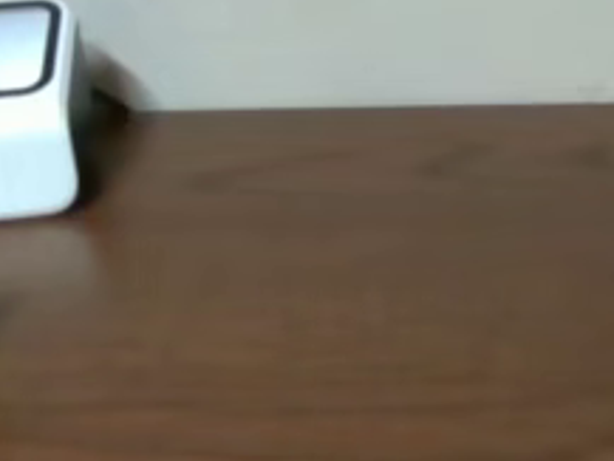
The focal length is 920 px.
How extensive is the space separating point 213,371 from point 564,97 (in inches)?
12.82

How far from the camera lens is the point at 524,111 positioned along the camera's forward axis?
1.945 ft

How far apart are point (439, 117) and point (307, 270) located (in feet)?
0.626

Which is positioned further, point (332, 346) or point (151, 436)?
point (332, 346)

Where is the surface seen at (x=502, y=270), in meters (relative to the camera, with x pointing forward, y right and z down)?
(0.435, 0.095, 0.019)

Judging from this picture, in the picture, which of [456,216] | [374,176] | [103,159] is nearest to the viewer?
[456,216]

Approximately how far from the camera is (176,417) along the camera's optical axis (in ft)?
1.209

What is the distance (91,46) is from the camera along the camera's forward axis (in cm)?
61.7

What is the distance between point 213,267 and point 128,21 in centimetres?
21.7

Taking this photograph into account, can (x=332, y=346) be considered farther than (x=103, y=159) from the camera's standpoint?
No

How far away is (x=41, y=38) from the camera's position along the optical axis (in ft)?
1.746

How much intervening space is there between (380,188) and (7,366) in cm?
21.7

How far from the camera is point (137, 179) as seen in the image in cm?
55.3

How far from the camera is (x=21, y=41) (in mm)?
532

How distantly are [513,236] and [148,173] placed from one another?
0.732 ft

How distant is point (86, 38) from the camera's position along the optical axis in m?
0.614

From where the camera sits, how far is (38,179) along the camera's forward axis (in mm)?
504

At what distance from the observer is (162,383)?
1.271 ft

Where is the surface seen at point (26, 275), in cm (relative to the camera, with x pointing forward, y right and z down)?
(47.2, -13.5, 2.3)

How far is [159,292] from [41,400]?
8.1cm

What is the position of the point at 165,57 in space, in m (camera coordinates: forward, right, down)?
(0.615, -0.089, -0.112)

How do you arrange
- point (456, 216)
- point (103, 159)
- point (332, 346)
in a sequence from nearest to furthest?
point (332, 346), point (456, 216), point (103, 159)
